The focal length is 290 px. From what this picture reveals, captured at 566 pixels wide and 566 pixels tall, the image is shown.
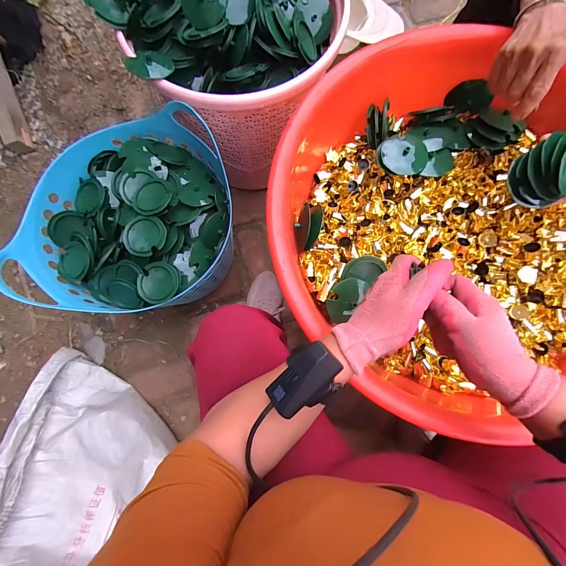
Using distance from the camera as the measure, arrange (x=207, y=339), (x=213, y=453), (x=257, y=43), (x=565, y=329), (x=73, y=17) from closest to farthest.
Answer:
(x=213, y=453) < (x=207, y=339) < (x=565, y=329) < (x=257, y=43) < (x=73, y=17)

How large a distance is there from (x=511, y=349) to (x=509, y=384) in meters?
0.032

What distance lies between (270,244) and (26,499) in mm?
766

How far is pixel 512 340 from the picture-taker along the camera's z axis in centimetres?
26.7

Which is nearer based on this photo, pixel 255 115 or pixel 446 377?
pixel 446 377

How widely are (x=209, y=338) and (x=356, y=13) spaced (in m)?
1.139

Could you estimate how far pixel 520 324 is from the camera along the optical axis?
43.3 centimetres

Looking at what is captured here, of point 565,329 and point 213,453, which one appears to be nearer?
point 213,453

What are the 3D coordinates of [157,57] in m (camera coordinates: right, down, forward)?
(-0.208, -0.375, 0.474)

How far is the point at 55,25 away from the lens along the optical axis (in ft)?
3.018

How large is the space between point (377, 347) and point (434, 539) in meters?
0.139

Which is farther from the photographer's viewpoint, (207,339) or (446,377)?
(446,377)

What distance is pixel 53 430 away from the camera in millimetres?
651

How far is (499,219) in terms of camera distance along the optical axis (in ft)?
1.514

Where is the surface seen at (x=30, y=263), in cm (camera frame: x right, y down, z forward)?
(-44.3, -3.4, 50.2)

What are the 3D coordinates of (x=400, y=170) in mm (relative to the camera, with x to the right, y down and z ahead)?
(222, -213, 538)

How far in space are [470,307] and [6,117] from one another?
1.225 m

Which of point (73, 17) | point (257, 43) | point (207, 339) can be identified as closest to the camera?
point (207, 339)

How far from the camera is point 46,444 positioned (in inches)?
25.22

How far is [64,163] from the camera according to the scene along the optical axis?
0.578 metres

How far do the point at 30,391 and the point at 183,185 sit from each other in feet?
1.918

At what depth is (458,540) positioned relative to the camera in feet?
0.613

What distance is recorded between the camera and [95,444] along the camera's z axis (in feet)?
2.188
